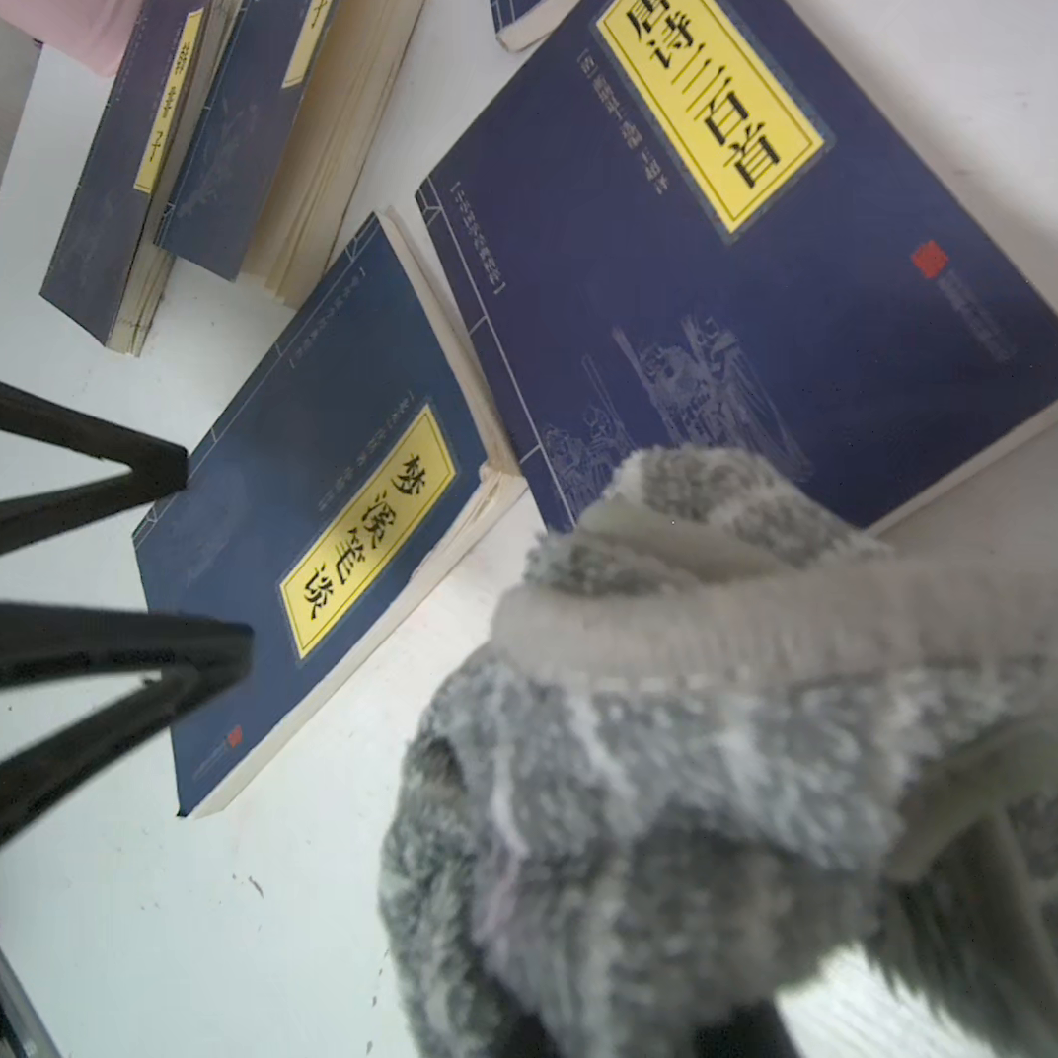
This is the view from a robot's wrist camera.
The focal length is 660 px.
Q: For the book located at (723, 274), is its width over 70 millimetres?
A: Yes.
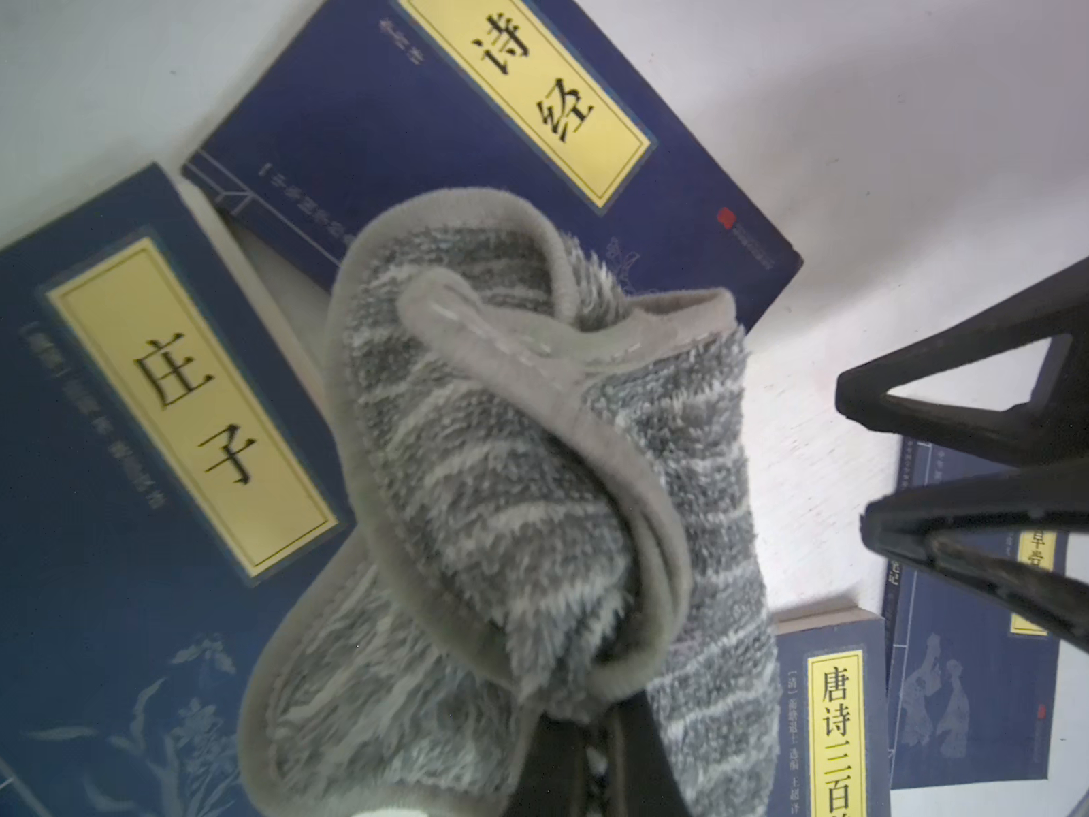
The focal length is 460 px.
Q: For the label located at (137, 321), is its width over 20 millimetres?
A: Yes.
